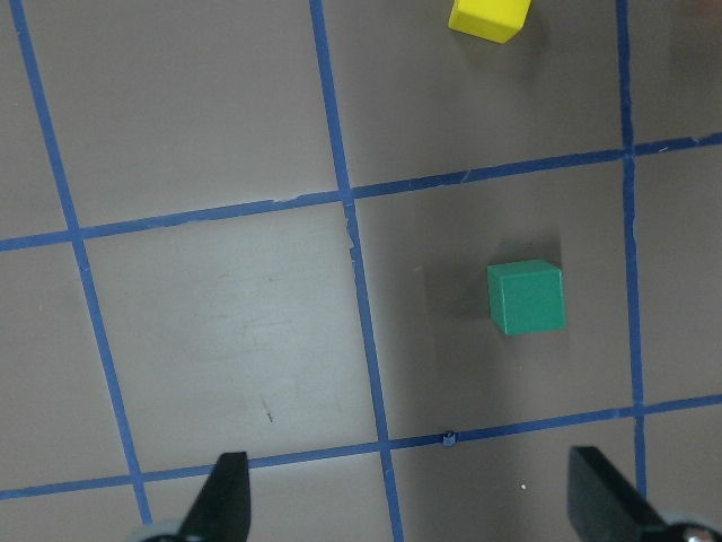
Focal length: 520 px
Q1. Checking: how far is the point at x=132, y=176 from my camera right now? (in inches) Roughly is fine.
A1. around 18 inches

Q2. How far is the point at x=630, y=280 to the point at x=410, y=58? (in inches) Roughly is fine.
A2. around 11 inches

Q3. What's the distance to the point at x=410, y=58 from the camera position? (in inches) Roughly is fine.
A3. around 17 inches

Q4. So how far away from us is the point at x=588, y=459 in this picture? (in inches) Roughly is fine.
A4. around 5 inches

Q5. Range to the point at x=630, y=280? (in inches) Roughly is fine.
A5. around 18 inches

Q6. Say the depth of the point at x=481, y=382. (in inches) Roughly is fine.
A6. around 19 inches

Q7. The point at x=489, y=52 from the point at x=481, y=382, distance? (in inches) Roughly is fine.
A7. around 11 inches

